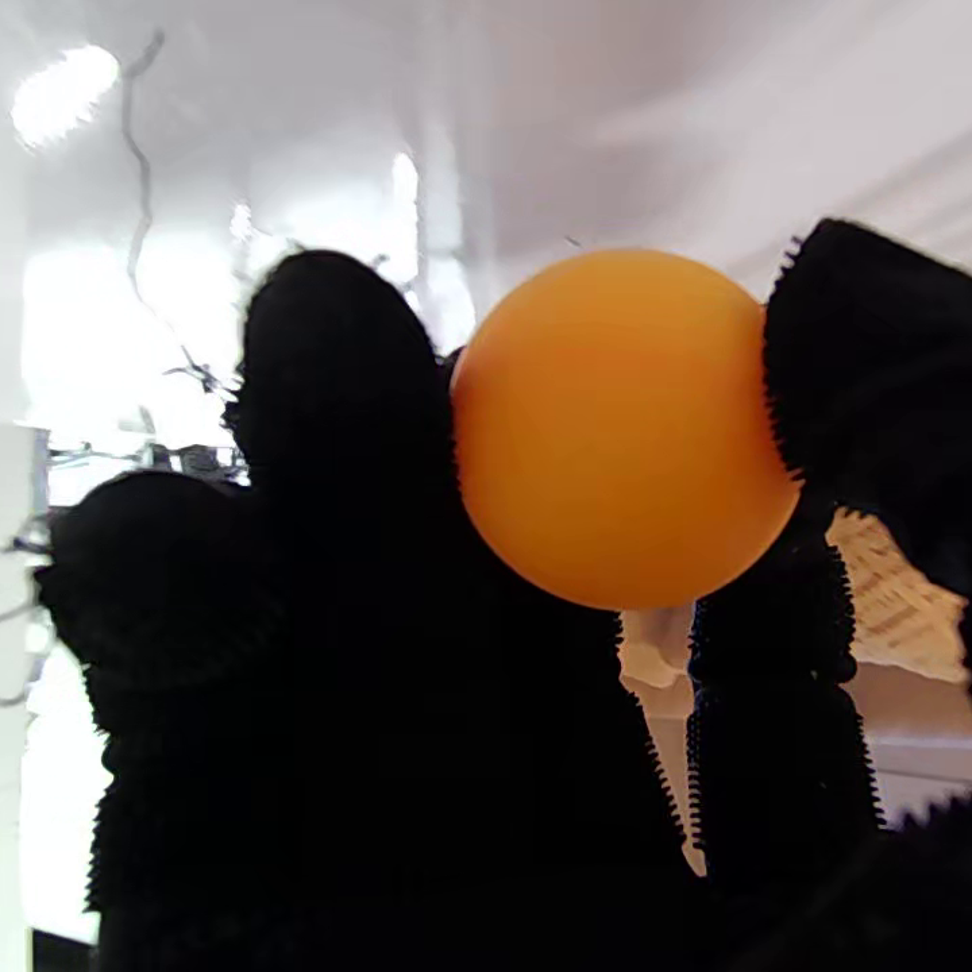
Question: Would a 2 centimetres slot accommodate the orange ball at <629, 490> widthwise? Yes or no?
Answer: No.

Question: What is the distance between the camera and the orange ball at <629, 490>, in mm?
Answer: 88 millimetres.

